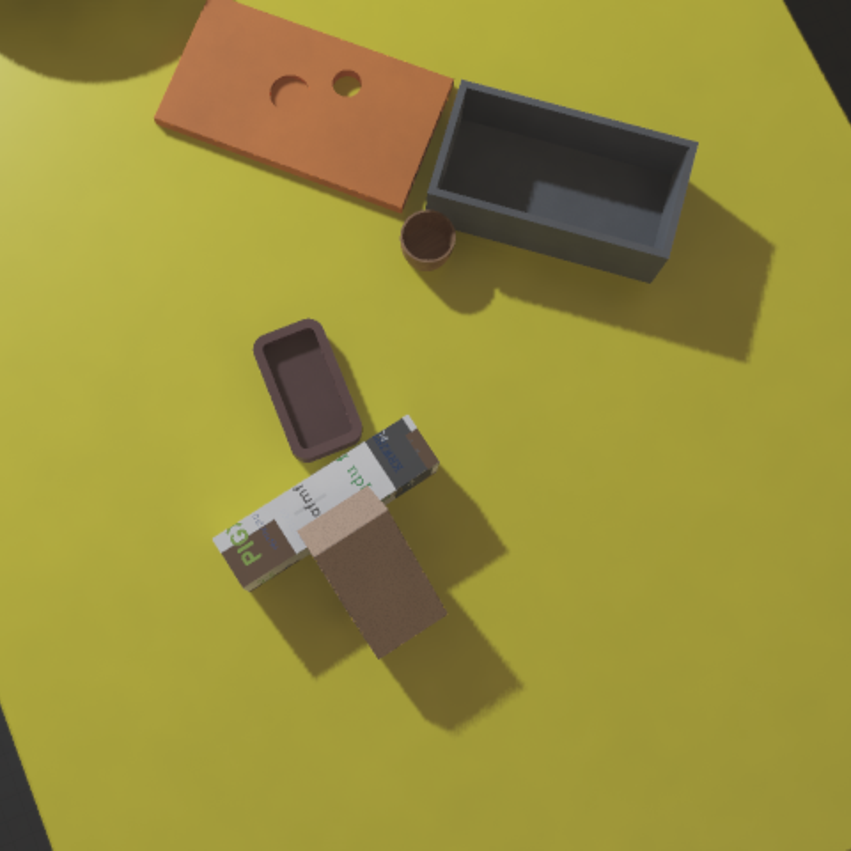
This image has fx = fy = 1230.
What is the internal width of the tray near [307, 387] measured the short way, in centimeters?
roughly 3 centimeters
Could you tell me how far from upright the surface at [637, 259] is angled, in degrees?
roughly 1°
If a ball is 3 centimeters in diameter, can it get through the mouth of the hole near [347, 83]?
no
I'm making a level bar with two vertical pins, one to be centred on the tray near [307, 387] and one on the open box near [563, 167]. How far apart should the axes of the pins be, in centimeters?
roughly 20 centimeters
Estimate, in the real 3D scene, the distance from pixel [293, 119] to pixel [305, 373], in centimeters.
roughly 16 centimeters
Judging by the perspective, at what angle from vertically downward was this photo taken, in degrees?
roughly 11°
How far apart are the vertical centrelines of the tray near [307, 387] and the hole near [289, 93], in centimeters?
roughly 19 centimeters
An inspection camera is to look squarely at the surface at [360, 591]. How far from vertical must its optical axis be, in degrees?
roughly 37°
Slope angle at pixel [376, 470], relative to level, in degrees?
roughly 0°
